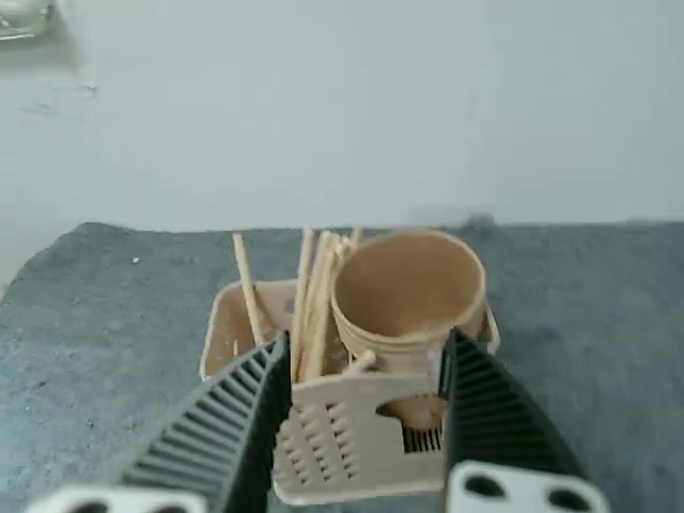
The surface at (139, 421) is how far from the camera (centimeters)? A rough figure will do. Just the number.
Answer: 40
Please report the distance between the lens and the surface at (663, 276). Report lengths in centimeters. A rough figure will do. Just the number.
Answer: 44
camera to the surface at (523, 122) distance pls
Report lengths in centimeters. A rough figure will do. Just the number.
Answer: 46
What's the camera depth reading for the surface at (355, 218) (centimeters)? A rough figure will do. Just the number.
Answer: 57
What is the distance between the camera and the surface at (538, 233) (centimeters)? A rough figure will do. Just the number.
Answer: 50
